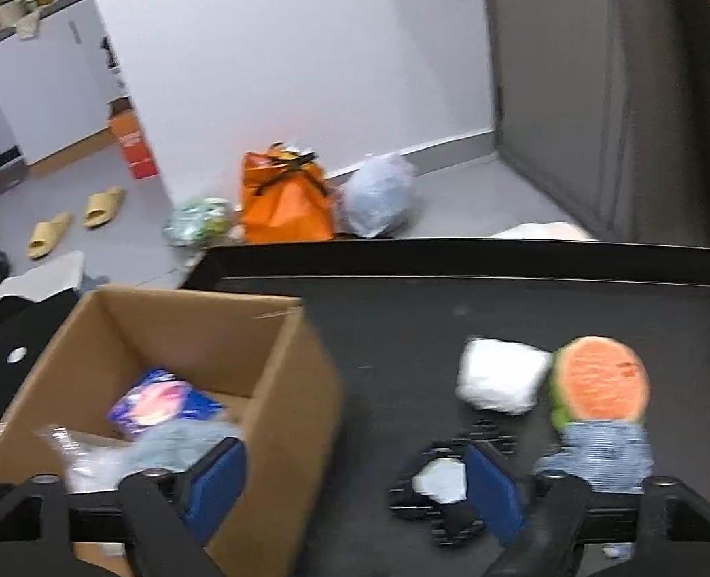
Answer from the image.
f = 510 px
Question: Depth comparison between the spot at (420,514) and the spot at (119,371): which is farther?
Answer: the spot at (119,371)

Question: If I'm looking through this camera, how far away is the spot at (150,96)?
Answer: 1046mm

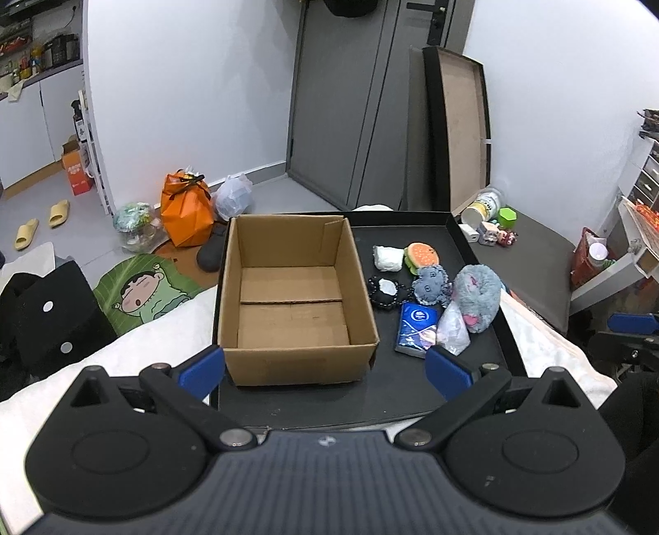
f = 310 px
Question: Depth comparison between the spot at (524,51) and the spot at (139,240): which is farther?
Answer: the spot at (139,240)

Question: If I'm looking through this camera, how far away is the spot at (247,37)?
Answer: 944mm

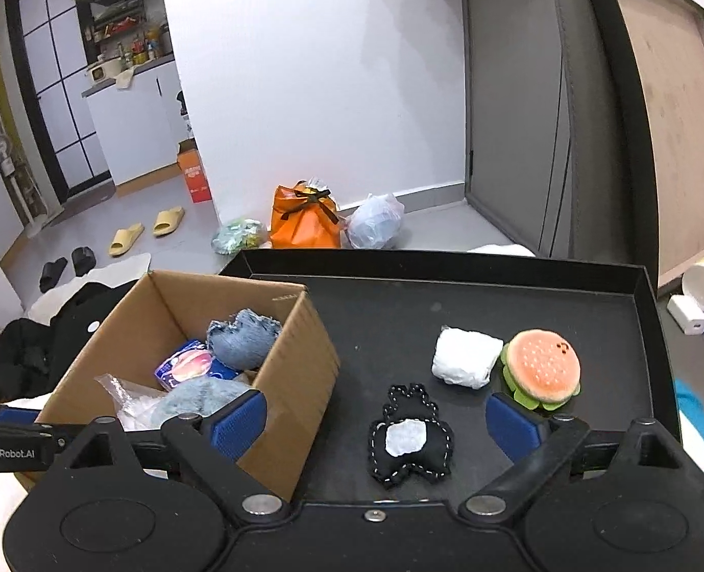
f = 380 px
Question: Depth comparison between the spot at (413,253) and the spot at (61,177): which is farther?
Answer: the spot at (61,177)

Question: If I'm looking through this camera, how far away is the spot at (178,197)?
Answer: 1845mm

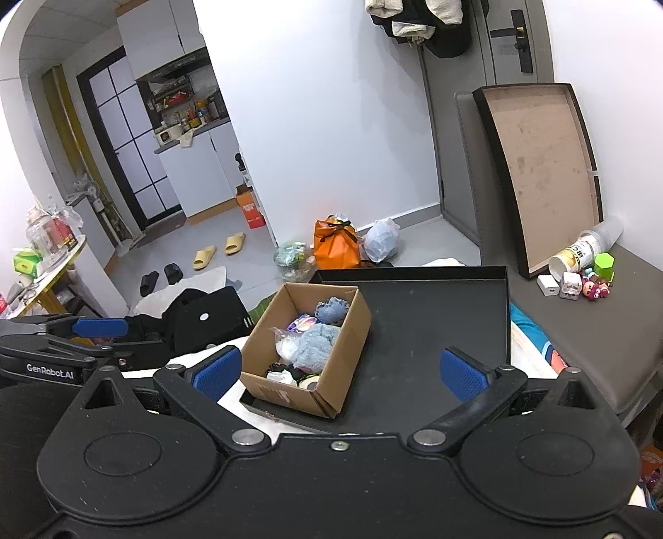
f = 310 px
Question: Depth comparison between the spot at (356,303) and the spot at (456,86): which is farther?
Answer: the spot at (456,86)

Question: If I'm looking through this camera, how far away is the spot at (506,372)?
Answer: 84mm

